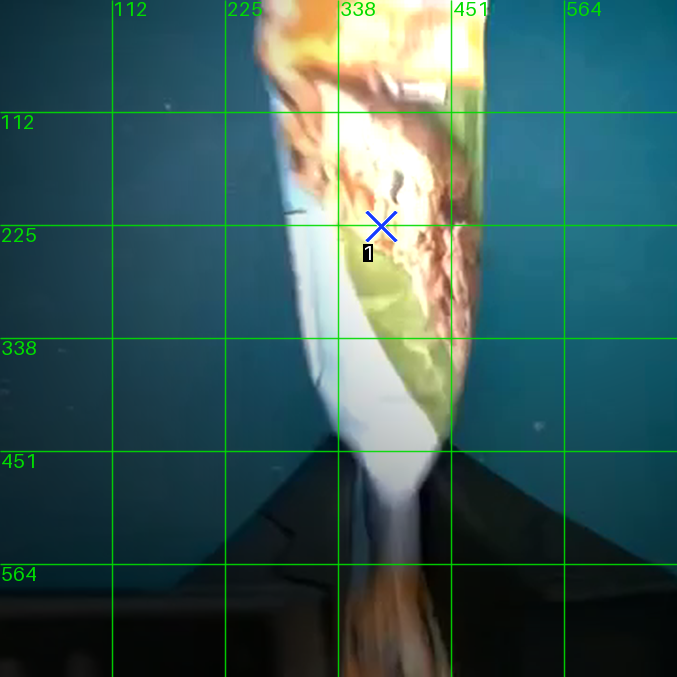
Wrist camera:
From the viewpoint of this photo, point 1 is 8.3 centimeters away.
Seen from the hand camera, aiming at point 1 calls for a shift up.
